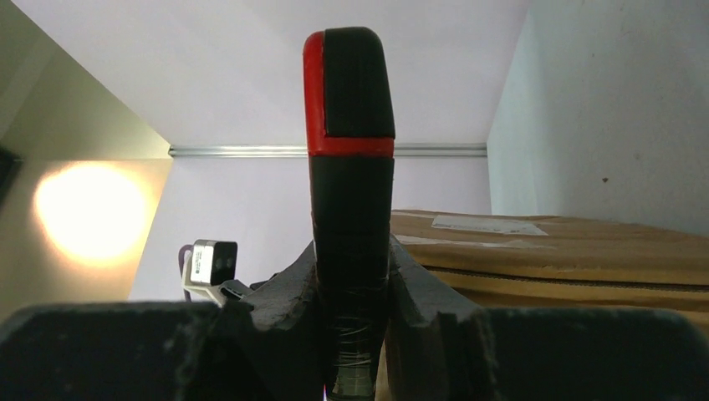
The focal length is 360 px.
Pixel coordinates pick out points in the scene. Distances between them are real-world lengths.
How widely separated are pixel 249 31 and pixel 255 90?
6.59 inches

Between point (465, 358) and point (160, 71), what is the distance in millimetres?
944

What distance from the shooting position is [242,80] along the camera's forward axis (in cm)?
81.6

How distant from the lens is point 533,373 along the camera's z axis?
0.031 metres

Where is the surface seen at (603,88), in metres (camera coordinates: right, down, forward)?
(0.237, -0.109, 0.343)

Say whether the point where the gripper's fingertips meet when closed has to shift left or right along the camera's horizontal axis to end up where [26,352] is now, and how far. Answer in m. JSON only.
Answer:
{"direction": "left", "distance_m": 0.030}

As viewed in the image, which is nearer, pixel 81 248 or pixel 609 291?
pixel 609 291

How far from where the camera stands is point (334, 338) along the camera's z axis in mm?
94

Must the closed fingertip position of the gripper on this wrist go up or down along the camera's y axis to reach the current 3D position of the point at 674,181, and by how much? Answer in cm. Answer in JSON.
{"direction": "up", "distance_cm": 3.1}

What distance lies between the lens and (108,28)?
708 millimetres

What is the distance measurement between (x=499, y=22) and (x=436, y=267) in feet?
2.081

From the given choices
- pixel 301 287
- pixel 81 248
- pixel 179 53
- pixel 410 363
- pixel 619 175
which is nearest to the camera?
pixel 410 363

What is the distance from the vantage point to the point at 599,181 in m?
0.345

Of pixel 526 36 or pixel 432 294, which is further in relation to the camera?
pixel 526 36

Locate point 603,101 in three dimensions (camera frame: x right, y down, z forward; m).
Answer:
(0.236, -0.096, 0.342)

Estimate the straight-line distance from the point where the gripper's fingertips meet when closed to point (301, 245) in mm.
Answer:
809

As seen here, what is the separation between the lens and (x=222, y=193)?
3.387 ft

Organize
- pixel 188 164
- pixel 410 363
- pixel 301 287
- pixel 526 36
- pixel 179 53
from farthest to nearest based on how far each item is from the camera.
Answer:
pixel 188 164 → pixel 179 53 → pixel 526 36 → pixel 301 287 → pixel 410 363

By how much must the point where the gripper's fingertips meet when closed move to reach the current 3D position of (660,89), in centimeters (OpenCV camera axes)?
(22.3, -10.0, 11.1)

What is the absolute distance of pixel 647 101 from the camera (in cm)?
27.5

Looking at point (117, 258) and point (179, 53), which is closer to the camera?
point (179, 53)

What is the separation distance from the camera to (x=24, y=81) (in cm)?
141.2

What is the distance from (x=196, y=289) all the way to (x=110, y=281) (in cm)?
103.7

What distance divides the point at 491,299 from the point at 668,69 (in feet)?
0.797

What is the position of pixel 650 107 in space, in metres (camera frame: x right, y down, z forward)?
(0.223, -0.071, 0.270)

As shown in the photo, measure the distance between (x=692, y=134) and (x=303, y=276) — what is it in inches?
10.70

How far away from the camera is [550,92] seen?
48.4 centimetres
